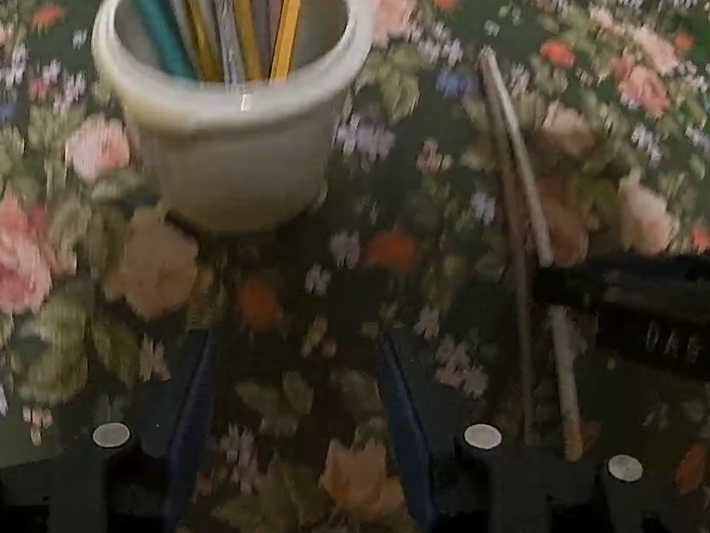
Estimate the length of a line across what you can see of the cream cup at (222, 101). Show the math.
Real size ≈ 7.0 cm
Endpoints: (123, 114), (352, 86)
Size in pixels = √((352 - 123)² + (114 - 86)²) = 231 px
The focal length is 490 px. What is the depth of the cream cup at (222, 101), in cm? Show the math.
Depth = focal length · real size / size in pixels = 490 · 7.0 / 231 = 14.8 cm
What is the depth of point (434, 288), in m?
0.21
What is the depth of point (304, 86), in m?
0.14
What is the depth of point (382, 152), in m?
0.24
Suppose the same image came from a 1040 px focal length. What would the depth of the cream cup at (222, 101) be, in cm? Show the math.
Depth = focal length · real size / size in pixels = 1040 · 7.0 / 231 = 31.5 cm
